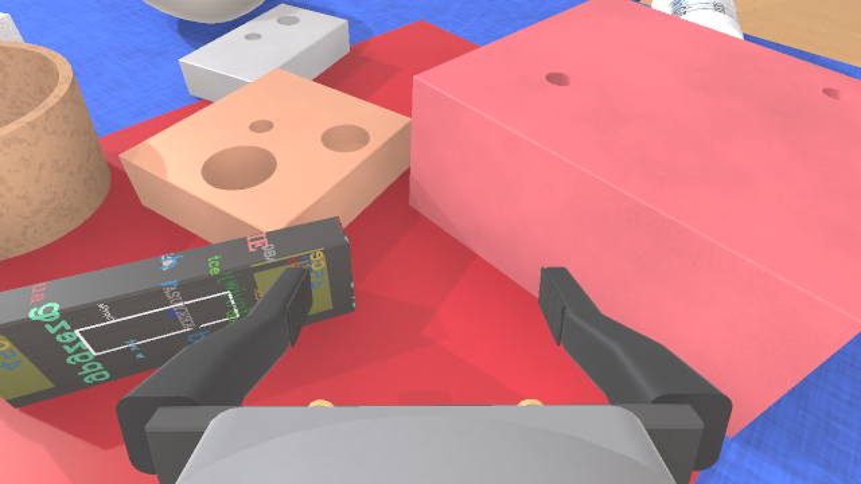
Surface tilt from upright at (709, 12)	84 deg
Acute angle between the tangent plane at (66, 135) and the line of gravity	5 deg
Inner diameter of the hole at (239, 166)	3.0 centimetres
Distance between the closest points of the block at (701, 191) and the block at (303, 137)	1.5 centimetres
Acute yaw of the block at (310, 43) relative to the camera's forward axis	21 deg
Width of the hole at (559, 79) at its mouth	1.1 centimetres
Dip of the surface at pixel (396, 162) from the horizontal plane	90 deg
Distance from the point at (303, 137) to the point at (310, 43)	10.6 centimetres
